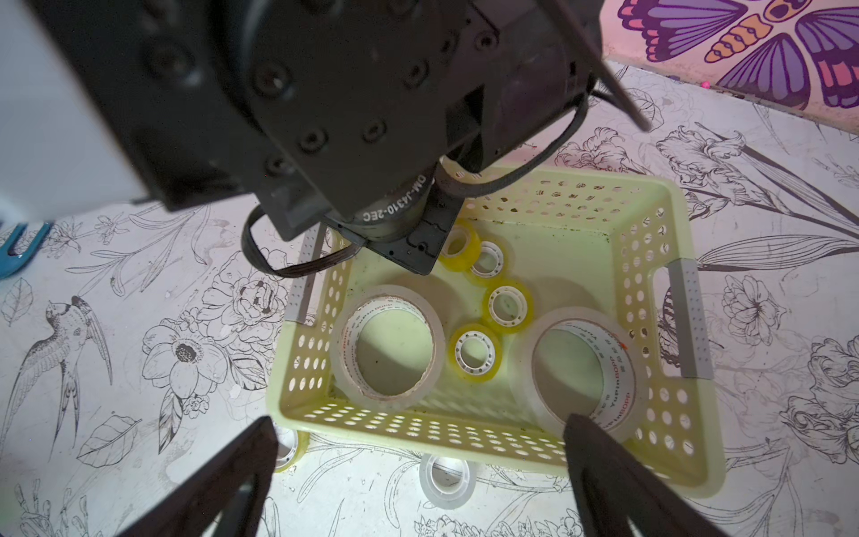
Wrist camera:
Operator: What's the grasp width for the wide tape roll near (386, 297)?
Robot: about 93 millimeters
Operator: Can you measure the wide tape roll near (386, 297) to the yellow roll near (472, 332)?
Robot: about 87 millimeters
